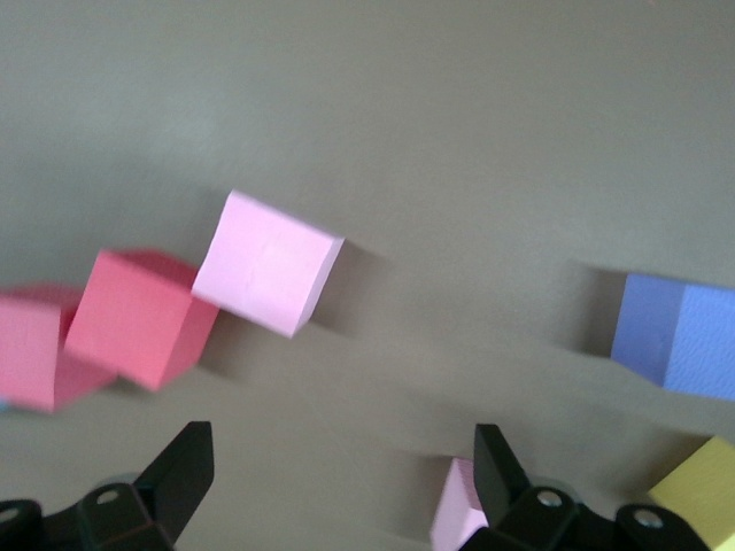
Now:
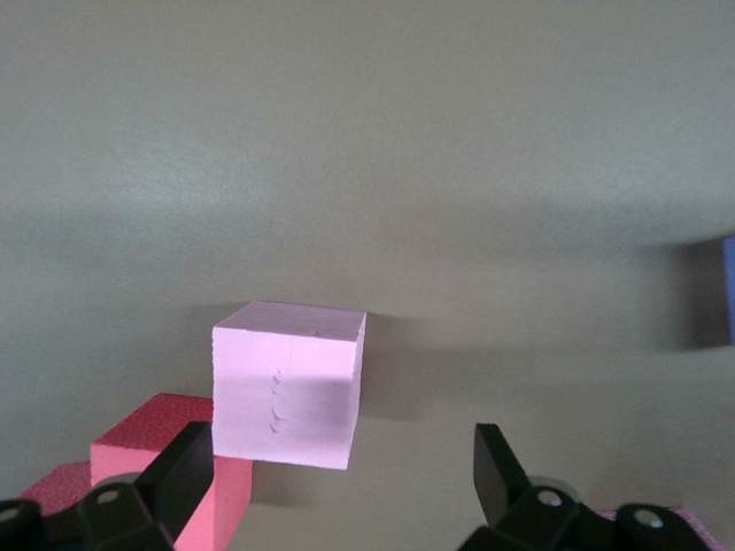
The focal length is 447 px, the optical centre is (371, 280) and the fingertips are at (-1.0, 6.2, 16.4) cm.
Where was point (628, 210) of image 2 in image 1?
[566, 228]
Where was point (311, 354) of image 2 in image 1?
[296, 239]
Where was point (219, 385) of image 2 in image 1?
[219, 237]
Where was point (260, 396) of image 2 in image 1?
[246, 257]
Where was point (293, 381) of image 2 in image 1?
[275, 255]
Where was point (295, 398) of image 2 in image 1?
[272, 269]
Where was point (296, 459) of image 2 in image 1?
[255, 315]
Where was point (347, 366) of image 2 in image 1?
[319, 257]
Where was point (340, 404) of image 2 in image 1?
[304, 284]
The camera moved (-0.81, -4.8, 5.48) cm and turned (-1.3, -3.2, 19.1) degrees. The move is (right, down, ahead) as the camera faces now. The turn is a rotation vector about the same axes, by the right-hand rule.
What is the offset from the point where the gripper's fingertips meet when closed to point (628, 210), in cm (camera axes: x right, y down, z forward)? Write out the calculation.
In image 1: (566, 228)
Lens distortion: small
With the camera's turn undone = (566, 228) rotated by (1.3, 3.2, -19.1) degrees = (566, 149)
Disparity in x = 566 - 628 = -62 px
Pixels from centre = 566 - 371 = 195 px
Depth = (focal length × move right - pixels from centre × move ahead) / disparity = (447 × (-0.81) - 195 × 5.48) / (-62) = (-362.07 - 1068.6) / (-62) = -1430.67 / (-62) = 23.1 cm
Right of the camera ≈ 13.5 cm
Down from the camera ≈ -3.6 cm
From the fingertips = (right, down, depth) - fingertips = (13.5, -3.6, 23.1) - (-1.0, 6.2, 16.4) = (14.5, -9.8, 6.7) cm
Is that point where the fingertips would close? no
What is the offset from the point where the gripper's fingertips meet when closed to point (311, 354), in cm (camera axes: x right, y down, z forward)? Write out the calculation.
In image 1: (296, 239)
Lens distortion: small
With the camera's turn undone = (296, 239) rotated by (1.3, 3.2, -19.1) degrees = (310, 252)
Disparity in y = 252 - 354 = -102 px
Pixels from centre = 252 - 280 = -28 px
Depth = (focal length × move down - pixels from centre × move ahead) / disparity = (447 × (-4.8) - (-28) × 5.48) / (-102) = (-2145.6 - (-153.44)) / (-102) = -1992.16 / (-102) = 19.5 cm
Right of the camera = (x - centre x) × depth / focal length = (311 - 371) × 19.5 / 447 = -2.6 cm
Down from the camera = (y - centre y) × depth / focal length = (354 - 280) × 19.5 / 447 = 3.2 cm
From the fingertips = (right, down, depth) - fingertips = (-2.6, 3.2, 19.5) - (-1.0, 6.2, 16.4) = (-1.6, -3.0, 3.1) cm
Is that point where the fingertips would close? no
